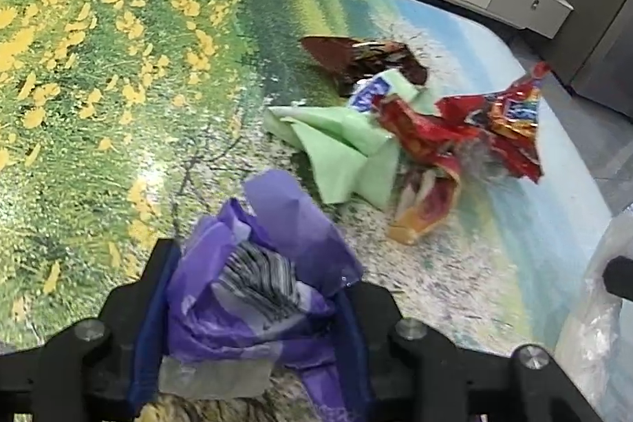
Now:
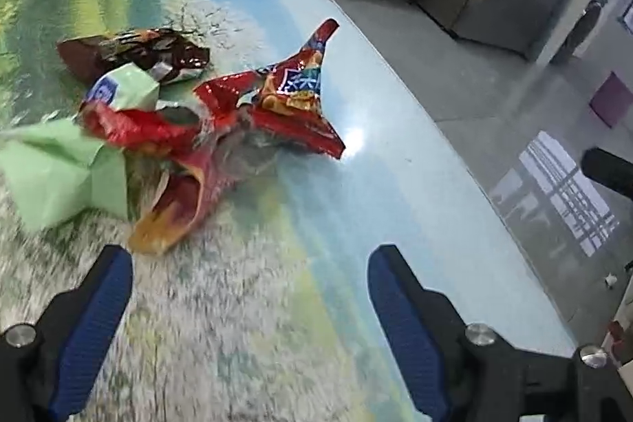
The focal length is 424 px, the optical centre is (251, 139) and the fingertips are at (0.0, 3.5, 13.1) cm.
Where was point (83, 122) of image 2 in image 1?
[377, 114]
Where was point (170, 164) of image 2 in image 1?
[426, 166]
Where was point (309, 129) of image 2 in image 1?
[522, 154]
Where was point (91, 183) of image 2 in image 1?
[365, 170]
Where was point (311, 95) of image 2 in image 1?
[530, 124]
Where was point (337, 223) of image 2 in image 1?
[529, 240]
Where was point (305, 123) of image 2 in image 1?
[521, 148]
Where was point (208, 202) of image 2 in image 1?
[453, 203]
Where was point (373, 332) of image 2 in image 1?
[553, 335]
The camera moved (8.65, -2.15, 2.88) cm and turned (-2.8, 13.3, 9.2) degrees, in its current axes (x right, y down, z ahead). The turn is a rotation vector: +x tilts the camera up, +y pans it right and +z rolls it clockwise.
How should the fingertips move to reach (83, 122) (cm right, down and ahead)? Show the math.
Match in image 1: (377, 114)
Lens distortion: too large to triangulate
Depth by eye ≈ 17.9 cm
Right of the camera ≈ -7.5 cm
Down from the camera ≈ -0.8 cm
From the fingertips = (right, down, depth) - fingertips = (-7.5, -0.8, 17.9) - (0.0, 3.5, 13.1) = (-7.5, -4.3, 4.8) cm
Between the fingers? no
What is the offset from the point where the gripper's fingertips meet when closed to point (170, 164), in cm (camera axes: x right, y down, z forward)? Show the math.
Match in image 1: (426, 166)
Lens distortion: too large to triangulate
Depth by eye ≈ 21.0 cm
Right of the camera = (x - centre x) * depth / focal length = (170 - 251) * 21.0 / 424 = -4.0 cm
Down from the camera = (y - centre y) * depth / focal length = (164 - 139) * 21.0 / 424 = 1.2 cm
From the fingertips = (right, down, depth) - fingertips = (-4.0, 1.2, 21.0) - (0.0, 3.5, 13.1) = (-4.0, -2.3, 7.9) cm
Between the fingers? no
